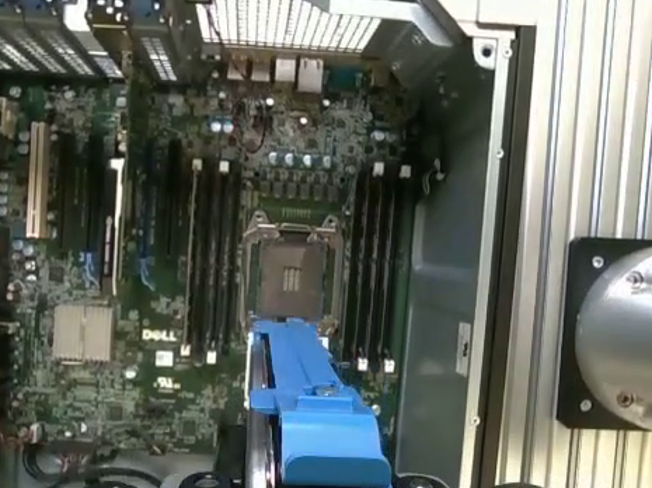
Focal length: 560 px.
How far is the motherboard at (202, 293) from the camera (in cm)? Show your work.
Real size: about 28.6 cm
Opposite edges: (200, 89), (205, 451)
Size in the image = sqrt((205 - 200)^2 + (451 - 89)^2) = 362 px
Depth = focal length * real size / size in the image = 560 * 28.6 / 362 = 44.2 cm
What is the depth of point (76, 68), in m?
0.398
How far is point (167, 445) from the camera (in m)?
0.445
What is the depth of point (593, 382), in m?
0.454
